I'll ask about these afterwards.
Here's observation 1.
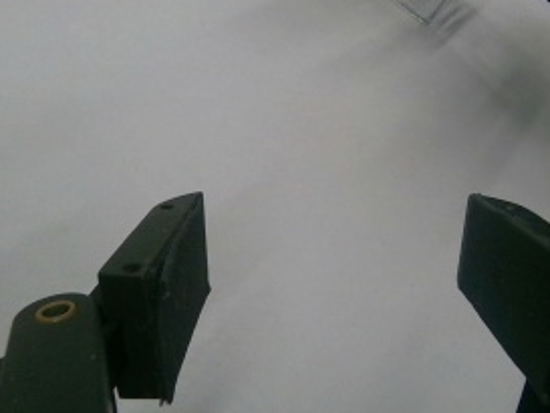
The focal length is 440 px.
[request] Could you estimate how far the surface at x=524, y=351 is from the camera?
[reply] 8.1 centimeters
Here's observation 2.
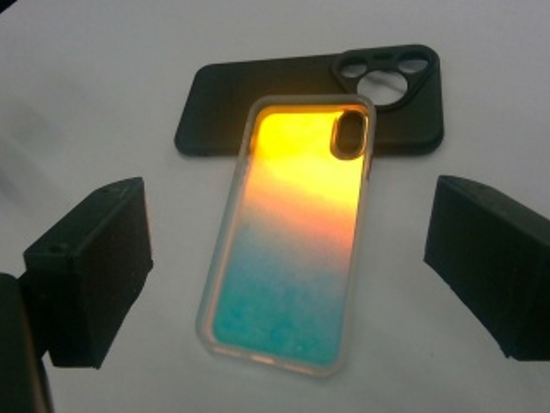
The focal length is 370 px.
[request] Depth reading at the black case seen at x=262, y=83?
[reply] 25.1 centimeters
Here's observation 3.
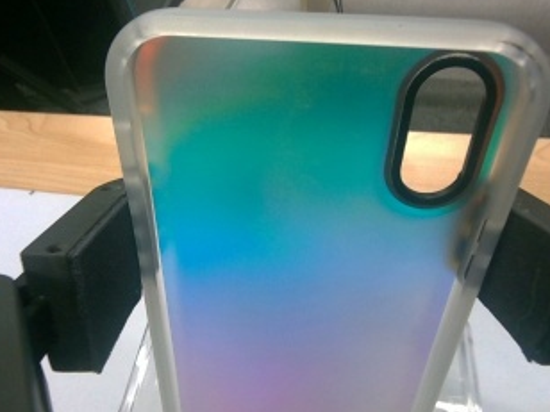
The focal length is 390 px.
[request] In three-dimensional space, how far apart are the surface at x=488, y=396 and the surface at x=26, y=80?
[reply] 160.1 centimeters
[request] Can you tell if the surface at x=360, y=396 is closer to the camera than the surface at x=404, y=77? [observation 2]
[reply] yes
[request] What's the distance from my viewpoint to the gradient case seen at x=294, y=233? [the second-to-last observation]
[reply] 20.5 centimeters
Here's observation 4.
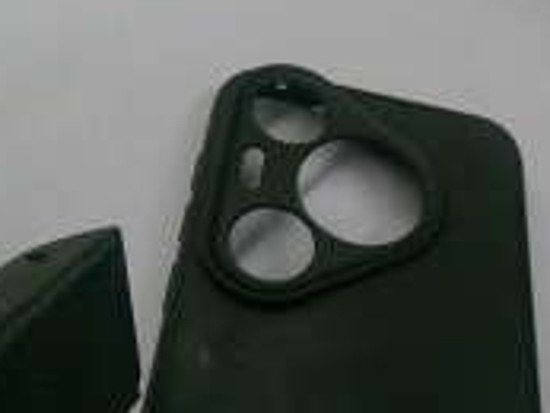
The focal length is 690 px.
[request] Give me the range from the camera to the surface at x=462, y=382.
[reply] 13.3 centimeters
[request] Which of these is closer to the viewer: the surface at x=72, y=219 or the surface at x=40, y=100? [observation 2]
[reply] the surface at x=72, y=219
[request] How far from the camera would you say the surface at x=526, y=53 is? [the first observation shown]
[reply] 38.9 centimeters
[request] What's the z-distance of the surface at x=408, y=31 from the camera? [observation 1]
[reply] 33.5 centimeters
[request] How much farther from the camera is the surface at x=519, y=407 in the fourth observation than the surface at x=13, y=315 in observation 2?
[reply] 7.4 centimeters
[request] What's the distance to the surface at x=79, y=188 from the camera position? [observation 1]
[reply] 17.5 centimeters
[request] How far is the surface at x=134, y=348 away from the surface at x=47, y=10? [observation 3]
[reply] 142.0 centimeters
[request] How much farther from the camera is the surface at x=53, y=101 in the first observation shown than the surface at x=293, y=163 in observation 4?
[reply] 3.5 centimeters
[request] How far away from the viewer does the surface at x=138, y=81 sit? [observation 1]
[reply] 21.5 centimeters
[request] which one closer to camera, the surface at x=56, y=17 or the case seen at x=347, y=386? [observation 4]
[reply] the case seen at x=347, y=386
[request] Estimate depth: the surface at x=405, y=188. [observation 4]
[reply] 16.7 centimeters
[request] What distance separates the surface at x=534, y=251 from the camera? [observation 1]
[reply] 7.9 centimeters
